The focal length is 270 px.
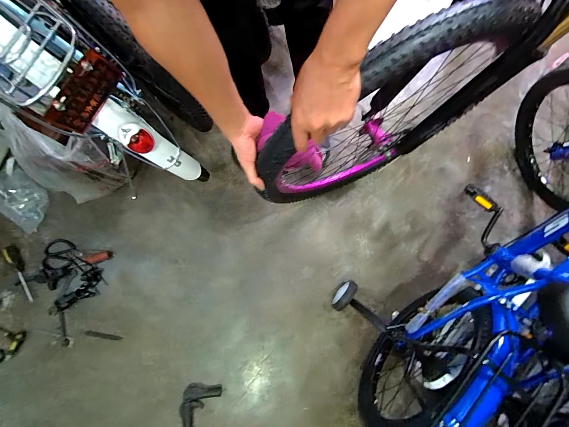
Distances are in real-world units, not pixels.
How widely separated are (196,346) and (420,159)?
104.1cm

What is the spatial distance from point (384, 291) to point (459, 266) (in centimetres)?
27.7

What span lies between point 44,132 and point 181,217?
462 mm

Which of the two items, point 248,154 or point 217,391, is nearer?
point 248,154

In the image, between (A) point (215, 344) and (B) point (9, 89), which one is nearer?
(B) point (9, 89)

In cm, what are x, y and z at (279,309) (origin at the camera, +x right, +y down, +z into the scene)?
(-1.8, 32.4, 91.0)

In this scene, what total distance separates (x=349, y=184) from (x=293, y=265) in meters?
0.366

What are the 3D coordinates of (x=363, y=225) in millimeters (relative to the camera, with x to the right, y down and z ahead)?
(294, 46, 1000)

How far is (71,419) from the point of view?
84.2cm

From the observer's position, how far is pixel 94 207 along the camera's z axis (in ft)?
3.287

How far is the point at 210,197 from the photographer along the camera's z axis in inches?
40.60

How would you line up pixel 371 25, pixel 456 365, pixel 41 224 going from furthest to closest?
pixel 41 224 → pixel 456 365 → pixel 371 25

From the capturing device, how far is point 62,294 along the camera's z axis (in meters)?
0.900

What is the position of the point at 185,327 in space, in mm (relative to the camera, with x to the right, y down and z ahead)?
(-340, 392, 921)

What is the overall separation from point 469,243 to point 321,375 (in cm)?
69.2

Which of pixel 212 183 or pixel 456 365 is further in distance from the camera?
pixel 212 183

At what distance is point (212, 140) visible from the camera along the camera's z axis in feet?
3.432

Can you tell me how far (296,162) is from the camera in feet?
1.990

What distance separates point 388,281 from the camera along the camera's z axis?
953mm

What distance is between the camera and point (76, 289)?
91.7cm

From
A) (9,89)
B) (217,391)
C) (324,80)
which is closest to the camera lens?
(324,80)

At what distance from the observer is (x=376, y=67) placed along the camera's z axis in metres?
0.370

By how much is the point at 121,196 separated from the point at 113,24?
62.5 cm
